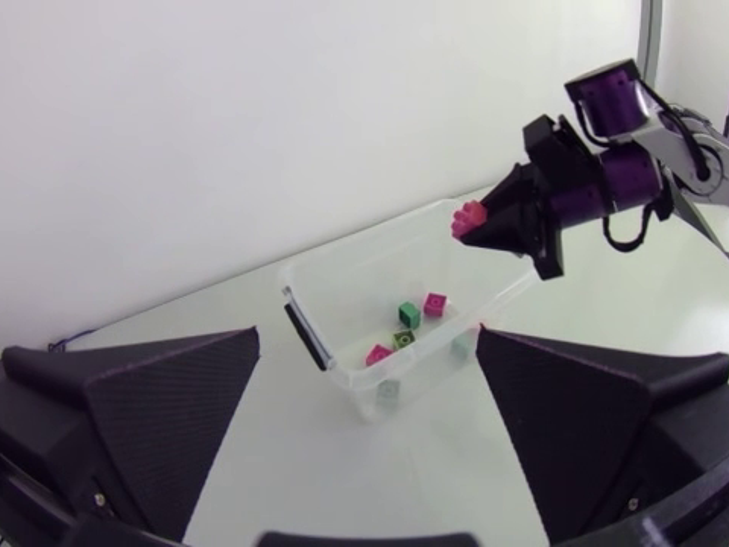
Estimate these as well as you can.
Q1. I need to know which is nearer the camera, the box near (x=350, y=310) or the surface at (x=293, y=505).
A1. The surface at (x=293, y=505)

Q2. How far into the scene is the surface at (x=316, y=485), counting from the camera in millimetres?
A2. 373 millimetres

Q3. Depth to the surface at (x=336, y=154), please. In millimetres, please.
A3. 632 millimetres

